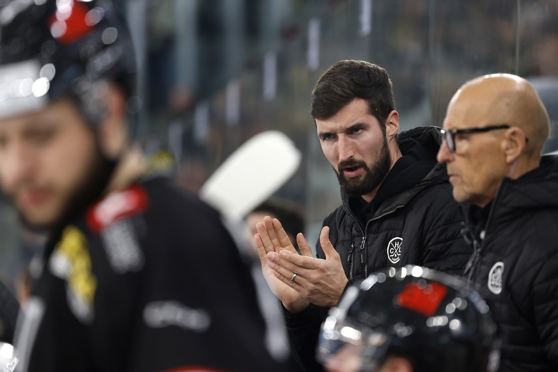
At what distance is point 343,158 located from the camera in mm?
6531

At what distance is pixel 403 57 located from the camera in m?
9.97

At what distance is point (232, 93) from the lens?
14.8m

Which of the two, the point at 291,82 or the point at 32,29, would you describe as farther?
the point at 291,82

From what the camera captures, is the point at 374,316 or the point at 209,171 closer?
the point at 374,316

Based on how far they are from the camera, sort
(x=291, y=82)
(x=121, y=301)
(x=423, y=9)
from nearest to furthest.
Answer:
(x=121, y=301), (x=423, y=9), (x=291, y=82)

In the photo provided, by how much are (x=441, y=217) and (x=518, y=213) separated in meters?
1.02

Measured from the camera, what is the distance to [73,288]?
2.51 metres

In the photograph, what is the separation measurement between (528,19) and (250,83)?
652cm

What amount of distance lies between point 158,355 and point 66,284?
0.71 feet

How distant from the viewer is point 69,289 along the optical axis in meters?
2.52

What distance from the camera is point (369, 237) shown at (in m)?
6.25

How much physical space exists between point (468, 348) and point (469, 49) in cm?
546

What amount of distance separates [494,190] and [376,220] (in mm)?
1241

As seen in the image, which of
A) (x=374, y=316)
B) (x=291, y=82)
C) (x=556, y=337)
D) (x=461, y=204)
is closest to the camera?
(x=374, y=316)

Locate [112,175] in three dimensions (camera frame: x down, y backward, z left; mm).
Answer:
(-17, -2676, 261)

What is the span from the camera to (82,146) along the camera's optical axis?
8.57 feet

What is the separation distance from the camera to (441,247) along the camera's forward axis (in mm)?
5676

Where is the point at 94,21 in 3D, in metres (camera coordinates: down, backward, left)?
(-0.26, -2.73, 0.30)

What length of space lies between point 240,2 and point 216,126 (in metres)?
1.78

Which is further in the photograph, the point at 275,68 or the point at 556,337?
the point at 275,68

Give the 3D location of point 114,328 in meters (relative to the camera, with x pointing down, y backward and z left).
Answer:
(0.20, -2.44, 0.24)

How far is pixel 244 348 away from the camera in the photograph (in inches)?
97.7
